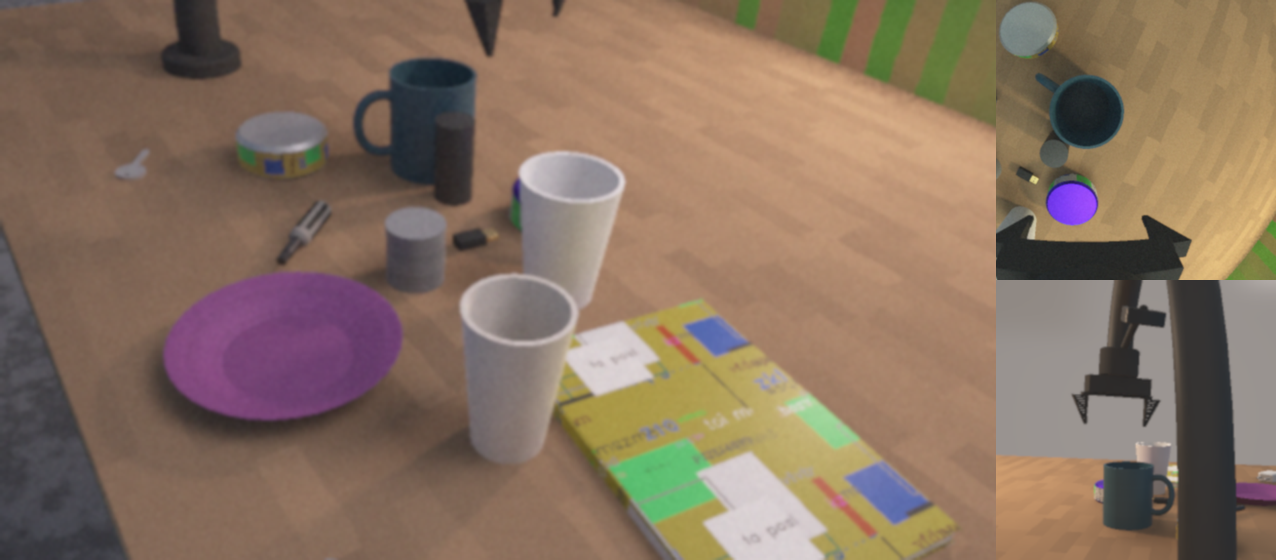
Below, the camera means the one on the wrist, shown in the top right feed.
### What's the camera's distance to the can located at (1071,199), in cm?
29.5 centimetres

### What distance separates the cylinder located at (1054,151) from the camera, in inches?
9.1 inches

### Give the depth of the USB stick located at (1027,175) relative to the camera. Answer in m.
0.290 metres

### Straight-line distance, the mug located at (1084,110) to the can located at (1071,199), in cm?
13.9 centimetres

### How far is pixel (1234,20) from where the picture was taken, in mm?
341 millimetres

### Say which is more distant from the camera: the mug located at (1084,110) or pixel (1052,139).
the mug located at (1084,110)

